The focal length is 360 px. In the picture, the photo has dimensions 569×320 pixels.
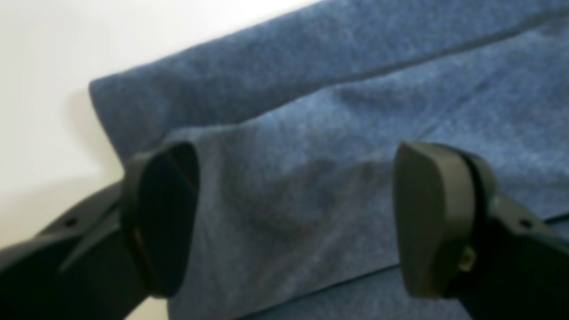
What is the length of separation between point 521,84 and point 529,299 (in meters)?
0.114

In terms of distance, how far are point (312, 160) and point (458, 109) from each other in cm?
6.4

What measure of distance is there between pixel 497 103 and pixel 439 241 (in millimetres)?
102

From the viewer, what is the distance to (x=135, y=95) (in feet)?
0.535

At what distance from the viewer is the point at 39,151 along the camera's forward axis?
17.0 cm

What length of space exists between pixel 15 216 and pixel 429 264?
18.2cm

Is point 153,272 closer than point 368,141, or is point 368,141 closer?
point 153,272

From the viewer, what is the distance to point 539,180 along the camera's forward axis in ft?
0.461

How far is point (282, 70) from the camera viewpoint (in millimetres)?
158

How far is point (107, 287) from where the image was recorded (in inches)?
2.96

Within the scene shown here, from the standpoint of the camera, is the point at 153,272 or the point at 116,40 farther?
the point at 116,40

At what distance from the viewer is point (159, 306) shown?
0.162 metres

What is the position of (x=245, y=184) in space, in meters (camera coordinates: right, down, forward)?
(-0.016, 0.011, 0.155)

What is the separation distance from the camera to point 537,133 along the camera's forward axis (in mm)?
143

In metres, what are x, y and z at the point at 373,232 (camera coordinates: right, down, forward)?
(0.037, 0.030, 0.147)

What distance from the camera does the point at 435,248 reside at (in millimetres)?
73

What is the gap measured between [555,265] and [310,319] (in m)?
0.111

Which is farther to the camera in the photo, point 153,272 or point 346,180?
point 346,180

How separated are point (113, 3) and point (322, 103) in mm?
101

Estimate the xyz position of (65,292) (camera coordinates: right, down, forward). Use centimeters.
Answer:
(-4.0, 2.4, 6.6)

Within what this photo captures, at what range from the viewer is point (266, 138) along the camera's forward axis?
0.506 ft
